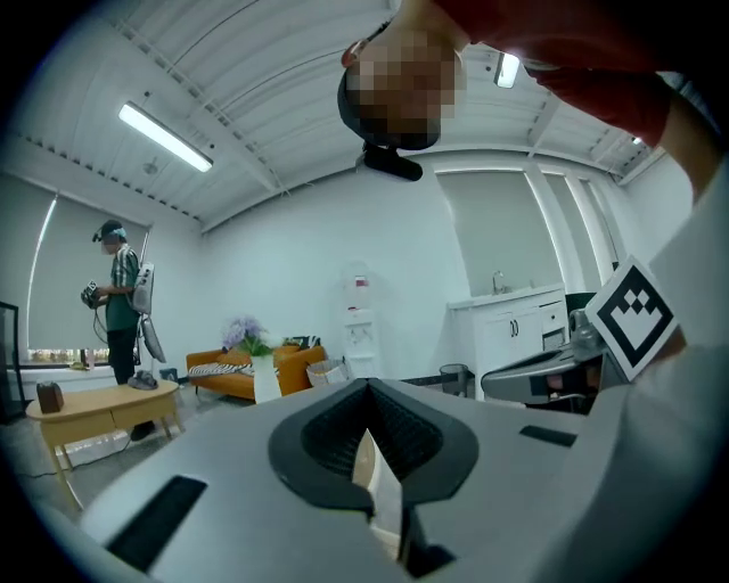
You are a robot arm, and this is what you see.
Work out how far the white vase located at [264, 377] is from the camera's viewpoint.
0.48 m
Which has the larger depth value, the orange sofa located at [234, 386] or the spot at pixel [306, 256]?
The spot at pixel [306, 256]
Is it more than 1 m from the camera to the spot at pixel [218, 255]? Return a boolean.
True
In this picture, how far from the camera is the spot at pixel [322, 354]?
1.76 m
Determine whether the spot at pixel [261, 311] is located at a distance greater than 4.3 m from the camera. Return a boolean.
False
